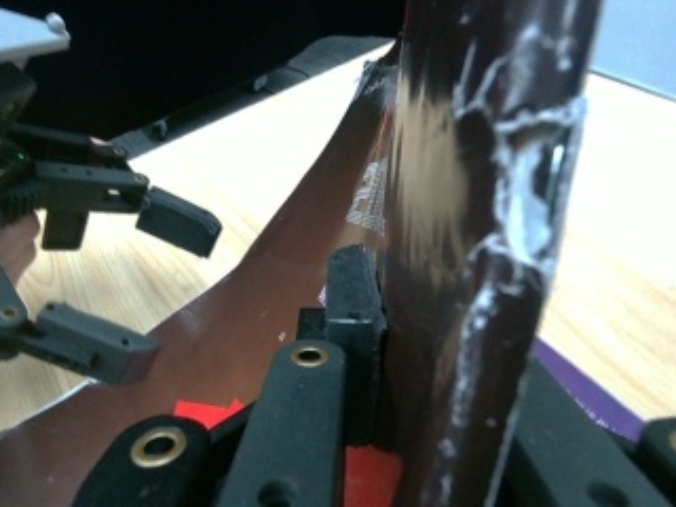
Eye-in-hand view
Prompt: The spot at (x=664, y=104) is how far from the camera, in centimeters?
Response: 37.5 cm.

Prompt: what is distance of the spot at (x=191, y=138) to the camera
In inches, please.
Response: The camera is 16.1 in from the spot at (x=191, y=138).

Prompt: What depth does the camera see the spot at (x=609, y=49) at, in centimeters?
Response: About 135.7 cm from the camera.

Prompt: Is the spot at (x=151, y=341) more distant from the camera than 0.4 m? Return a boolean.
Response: False

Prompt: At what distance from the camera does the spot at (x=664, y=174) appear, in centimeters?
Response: Looks like 31.8 cm.

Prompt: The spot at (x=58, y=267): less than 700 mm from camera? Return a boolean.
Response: True

